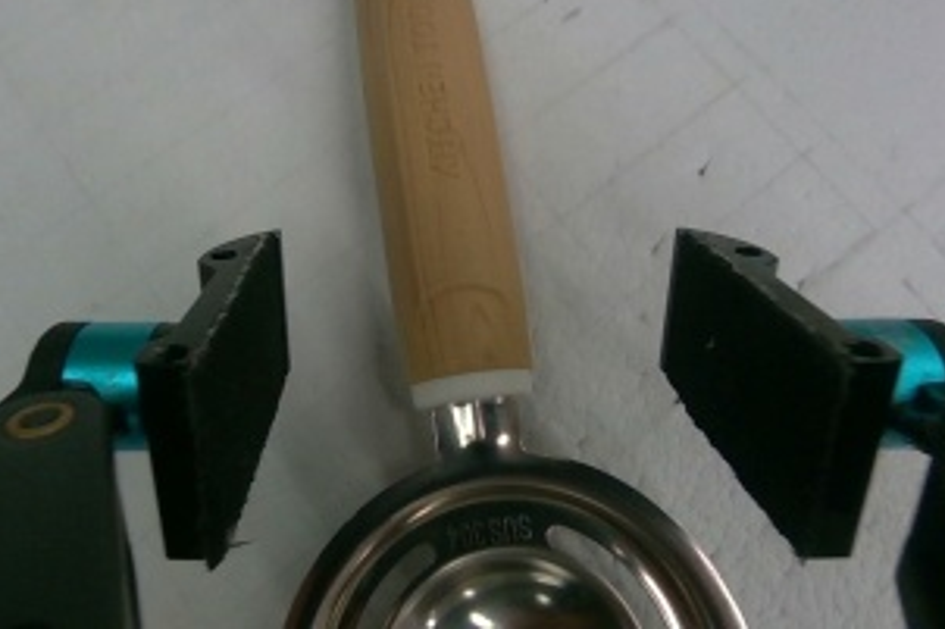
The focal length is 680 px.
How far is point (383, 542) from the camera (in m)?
0.103
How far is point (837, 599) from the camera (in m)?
0.113
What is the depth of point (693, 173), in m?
0.135
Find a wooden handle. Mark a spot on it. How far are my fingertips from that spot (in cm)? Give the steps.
Where the fingertips would meet: pixel (459, 292), depth ≈ 11.2 cm
Wooden handle: pixel (455, 276), depth ≈ 11.0 cm
Forward = object depth - fingertip depth = 11.0 - 11.2 = -0.2 cm
Right of the fingertips ≈ -0.1 cm
Down from the fingertips ≈ -0.3 cm
Straight-line distance = √(forward² + right² + down²) = √((-0.2)² + (-0.1)² + (-0.3)²) = 0.4 cm
